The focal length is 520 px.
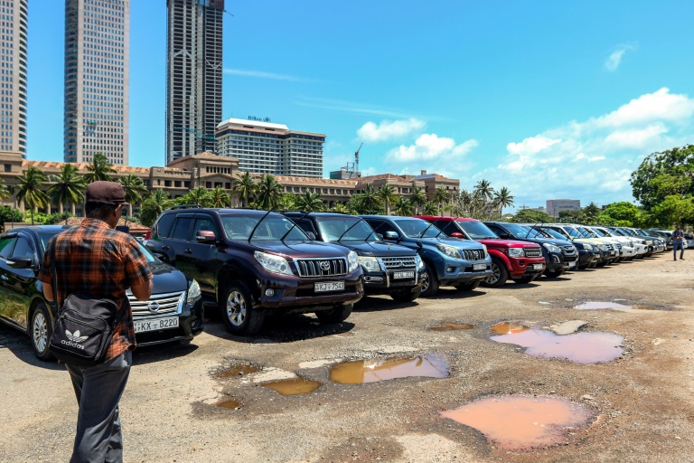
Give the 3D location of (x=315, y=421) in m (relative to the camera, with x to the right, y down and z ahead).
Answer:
(-0.25, 1.52, 4.18)

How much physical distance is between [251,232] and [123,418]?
421 cm

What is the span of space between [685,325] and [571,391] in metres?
4.59

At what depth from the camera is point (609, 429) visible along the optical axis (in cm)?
400

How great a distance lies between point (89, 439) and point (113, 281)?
33.3 inches

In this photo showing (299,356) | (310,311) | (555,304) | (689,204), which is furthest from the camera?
(689,204)

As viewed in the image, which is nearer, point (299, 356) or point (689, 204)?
point (299, 356)

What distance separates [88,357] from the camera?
261cm

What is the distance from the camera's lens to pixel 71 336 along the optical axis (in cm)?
262

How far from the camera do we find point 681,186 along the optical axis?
5778cm

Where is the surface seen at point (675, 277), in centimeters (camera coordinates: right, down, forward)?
(1059, 147, 1683)

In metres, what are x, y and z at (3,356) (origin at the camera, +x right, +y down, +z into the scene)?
(-4.21, 1.53, 6.38)

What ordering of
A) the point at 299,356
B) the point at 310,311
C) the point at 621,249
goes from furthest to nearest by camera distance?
the point at 621,249 → the point at 310,311 → the point at 299,356

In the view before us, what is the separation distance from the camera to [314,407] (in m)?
4.54

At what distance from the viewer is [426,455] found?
11.6 ft

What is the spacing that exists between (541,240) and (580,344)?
29.7ft

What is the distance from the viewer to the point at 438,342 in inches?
277

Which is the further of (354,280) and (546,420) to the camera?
(354,280)

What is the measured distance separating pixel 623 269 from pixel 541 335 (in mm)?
14613

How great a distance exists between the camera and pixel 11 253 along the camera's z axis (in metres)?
7.25

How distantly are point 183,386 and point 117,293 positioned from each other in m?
2.67

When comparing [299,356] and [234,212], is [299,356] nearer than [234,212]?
Yes

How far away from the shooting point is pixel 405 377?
214 inches
